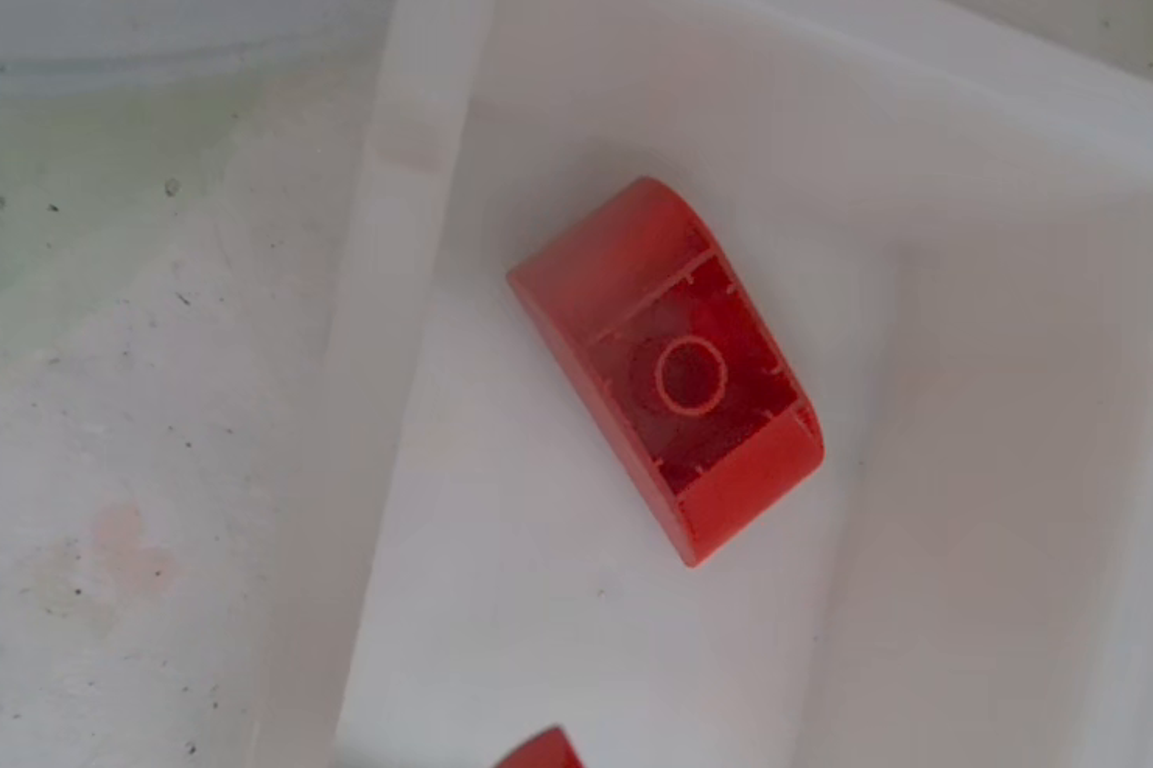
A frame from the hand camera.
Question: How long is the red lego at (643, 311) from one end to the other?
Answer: around 2.3 inches

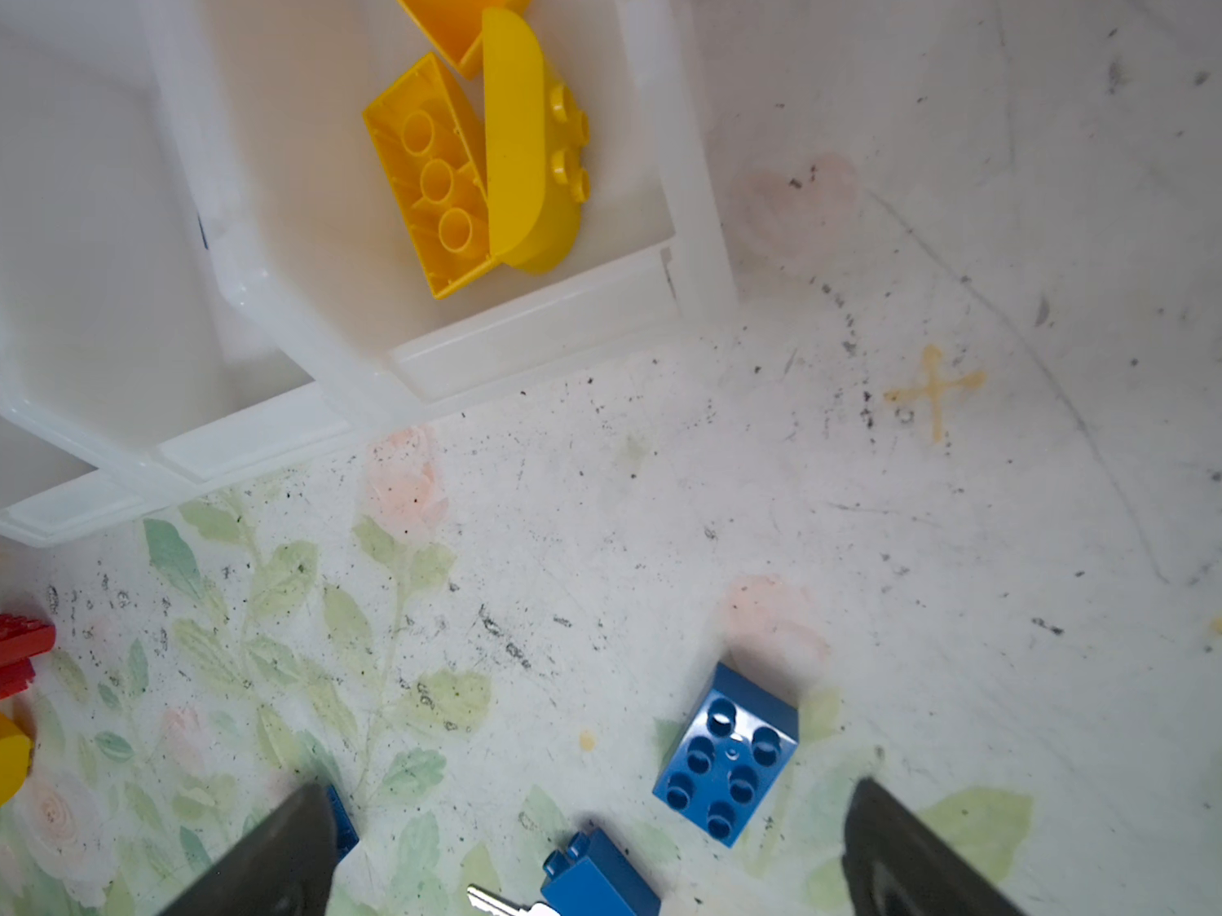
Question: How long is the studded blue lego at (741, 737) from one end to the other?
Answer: around 2.0 inches

